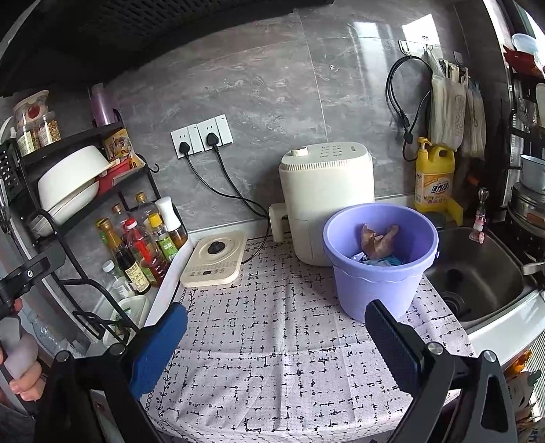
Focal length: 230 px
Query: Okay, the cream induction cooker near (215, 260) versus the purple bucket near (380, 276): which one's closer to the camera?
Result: the purple bucket
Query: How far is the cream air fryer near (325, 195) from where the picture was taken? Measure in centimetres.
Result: roughly 42.7 cm
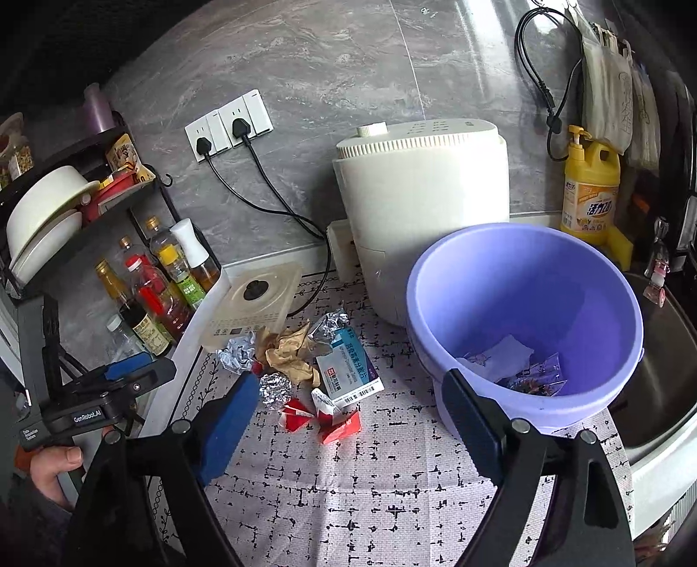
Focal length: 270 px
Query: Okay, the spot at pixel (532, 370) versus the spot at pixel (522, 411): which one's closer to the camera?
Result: the spot at pixel (522, 411)
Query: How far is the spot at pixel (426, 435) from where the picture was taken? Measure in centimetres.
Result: roughly 25.5 cm
